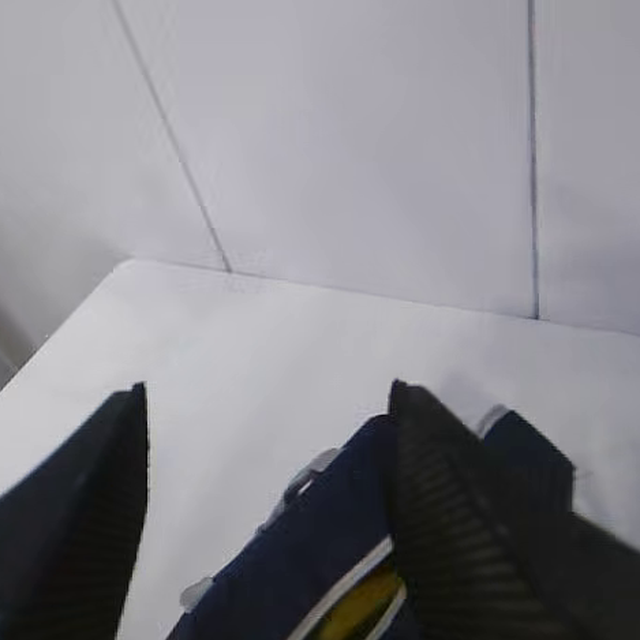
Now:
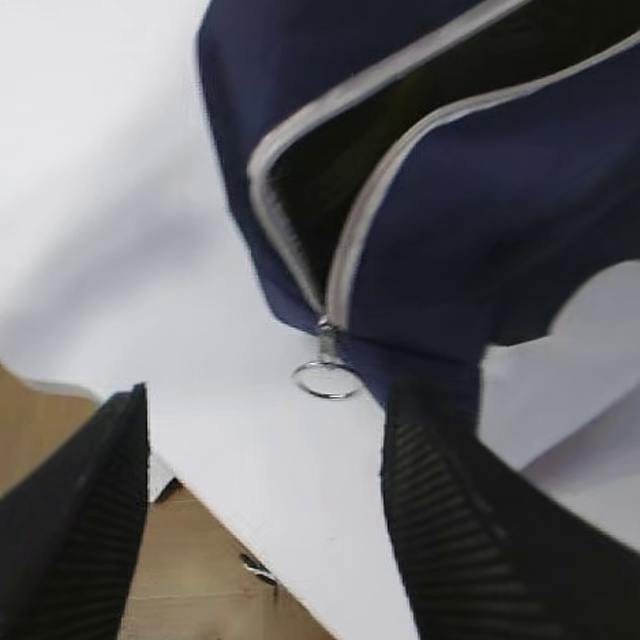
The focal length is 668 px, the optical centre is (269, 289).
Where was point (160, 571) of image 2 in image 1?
out of view
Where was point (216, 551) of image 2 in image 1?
out of view
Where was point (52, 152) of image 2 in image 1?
hidden
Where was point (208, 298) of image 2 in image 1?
out of view
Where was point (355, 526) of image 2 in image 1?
out of view
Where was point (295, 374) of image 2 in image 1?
out of view
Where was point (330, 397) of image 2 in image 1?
out of view
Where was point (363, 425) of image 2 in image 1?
out of view
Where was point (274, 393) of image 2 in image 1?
out of view
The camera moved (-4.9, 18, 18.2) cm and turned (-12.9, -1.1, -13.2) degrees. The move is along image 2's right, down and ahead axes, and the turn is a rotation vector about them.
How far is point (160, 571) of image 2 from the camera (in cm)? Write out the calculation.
Match in image 1: out of view, so can't triangulate
Depth ≈ 107.2 cm
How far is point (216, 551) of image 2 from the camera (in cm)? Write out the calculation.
Match in image 1: out of view, so can't triangulate
Depth ≈ 106.9 cm
